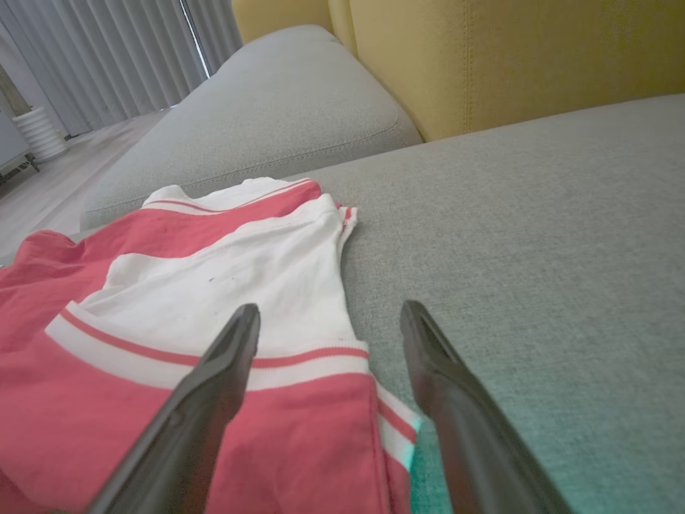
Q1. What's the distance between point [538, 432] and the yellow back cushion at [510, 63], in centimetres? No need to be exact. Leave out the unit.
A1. 42

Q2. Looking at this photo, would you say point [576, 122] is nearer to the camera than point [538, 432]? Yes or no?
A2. No

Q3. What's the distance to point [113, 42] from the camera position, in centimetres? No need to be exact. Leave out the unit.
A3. 303

